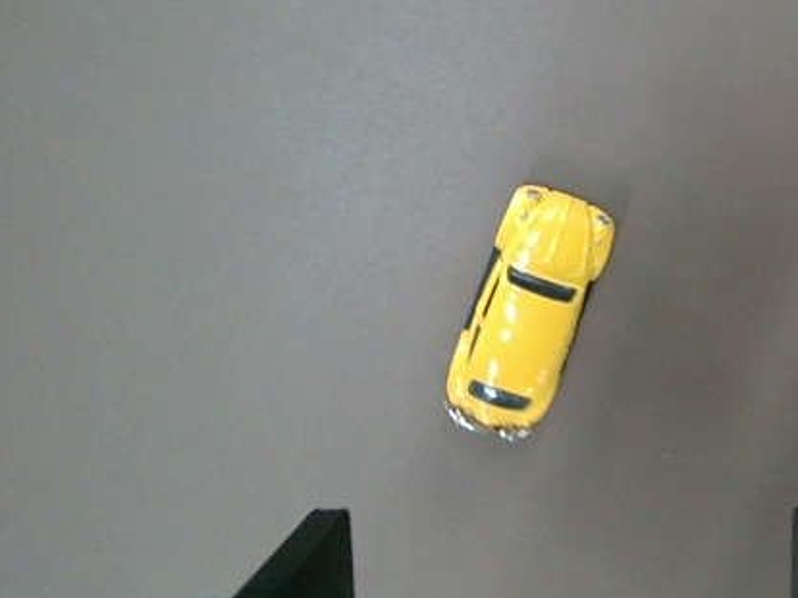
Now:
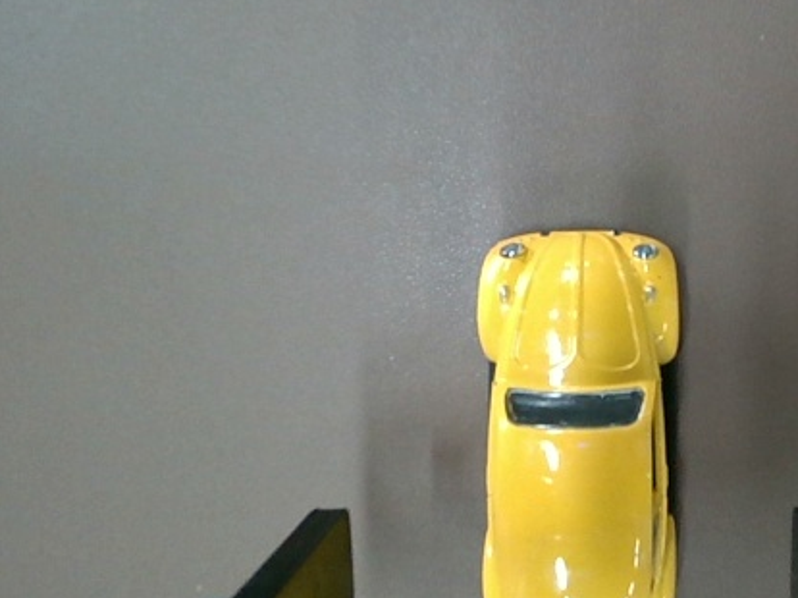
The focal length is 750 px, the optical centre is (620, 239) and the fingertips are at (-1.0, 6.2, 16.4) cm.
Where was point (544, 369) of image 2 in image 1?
[530, 260]
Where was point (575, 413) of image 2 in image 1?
[538, 288]
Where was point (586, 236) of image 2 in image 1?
[573, 200]
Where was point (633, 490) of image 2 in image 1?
[552, 339]
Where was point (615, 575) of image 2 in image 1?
[526, 379]
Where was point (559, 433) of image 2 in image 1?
[528, 294]
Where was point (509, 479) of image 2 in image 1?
[492, 309]
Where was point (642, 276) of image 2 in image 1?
[596, 231]
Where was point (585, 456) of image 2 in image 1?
[535, 311]
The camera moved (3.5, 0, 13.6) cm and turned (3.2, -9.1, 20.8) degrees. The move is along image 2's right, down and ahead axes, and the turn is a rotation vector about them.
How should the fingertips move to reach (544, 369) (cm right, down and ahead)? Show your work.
Match in image 1: (530, 260)
Lens distortion: small
Corrected for the turn = (530, 260) rotated by (-3.2, 9.1, -20.8) degrees = (668, 310)
Disparity in x = 668 - 544 = 124 px
Pixels from centre = 668 - 620 = 48 px
Depth = (focal length * move right - pixels from centre * move ahead) / disparity = (750 * 3.5 - 48 * 13.6) / 124 = (2625 - 652.8) / 124 = 1972.2 / 124 = 15.9 cm
Right of the camera = (x - centre x) * depth / focal length = (544 - 620) * 15.9 / 750 = -1.6 cm
Down from the camera = (y - centre y) * depth / focal length = (369 - 239) * 15.9 / 750 = 2.8 cm
From the fingertips = (right, down, depth) - fingertips = (-1.6, 2.8, 15.9) - (-1.0, 6.2, 16.4) = (-0.6, -3.4, -0.5) cm
Would closing now pinch that exact spot? no
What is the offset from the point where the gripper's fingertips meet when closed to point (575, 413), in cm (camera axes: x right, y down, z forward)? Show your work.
Match in image 1: (538, 288)
Lens distortion: small
Corrected for the turn = (538, 288) rotated by (-3.2, 9.1, -20.8) degrees = (685, 334)
Disparity in x = 685 - 575 = 110 px
Pixels from centre = 685 - 620 = 65 px
Depth = (focal length * move right - pixels from centre * move ahead) / disparity = (750 * 3.5 - 65 * 13.6) / 110 = (2625 - 884) / 110 = 1741 / 110 = 15.8 cm
Right of the camera = (x - centre x) * depth / focal length = (575 - 620) * 15.8 / 750 = -0.9 cm
Down from the camera = (y - centre y) * depth / focal length = (413 - 239) * 15.8 / 750 = 3.7 cm
From the fingertips = (right, down, depth) - fingertips = (-0.9, 3.7, 15.8) - (-1.0, 6.2, 16.4) = (0.1, -2.5, -0.6) cm
Would closing now pinch that exact spot? no
